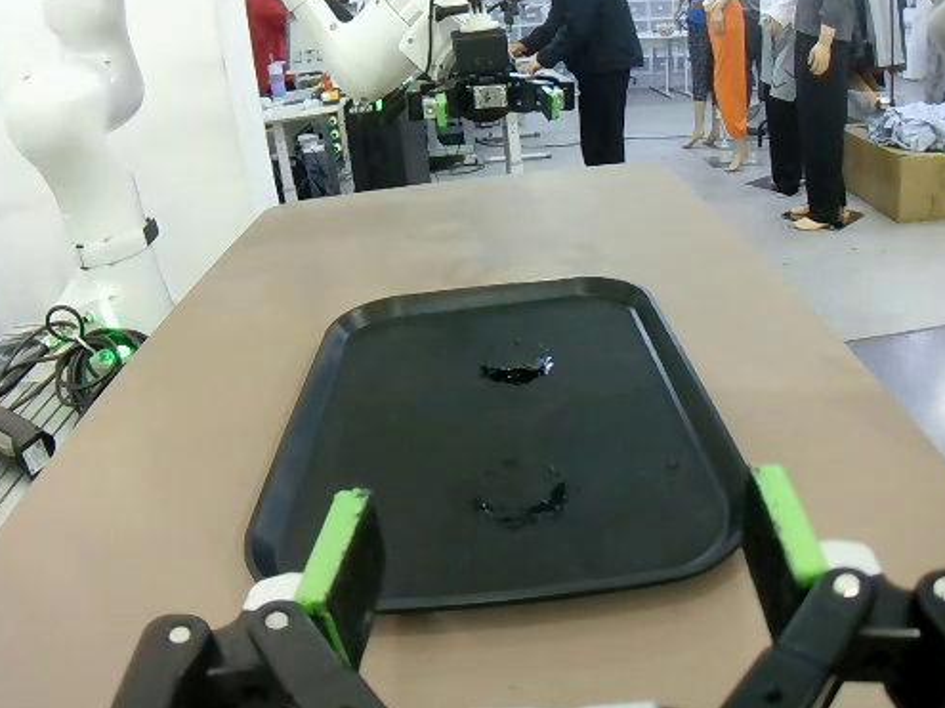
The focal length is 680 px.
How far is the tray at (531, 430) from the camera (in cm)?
39.8
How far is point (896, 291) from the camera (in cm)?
251.3
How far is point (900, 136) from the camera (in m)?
3.346
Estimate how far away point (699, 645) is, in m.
0.256
